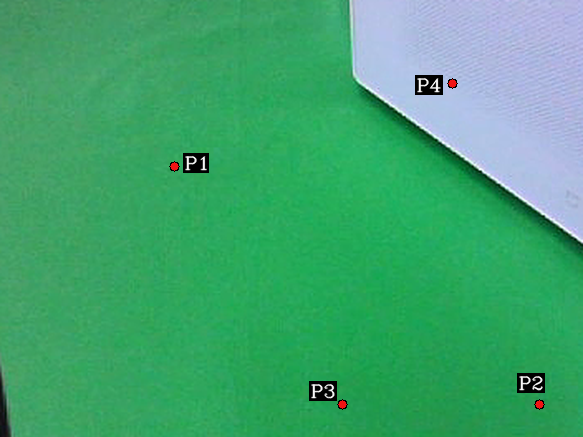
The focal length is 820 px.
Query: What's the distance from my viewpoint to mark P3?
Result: 15.9 in.
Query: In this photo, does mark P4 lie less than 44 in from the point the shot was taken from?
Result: Yes.
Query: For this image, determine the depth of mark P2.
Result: 15.4 in.
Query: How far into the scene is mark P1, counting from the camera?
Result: 20.8 in.
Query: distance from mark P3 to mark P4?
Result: 7.5 in.
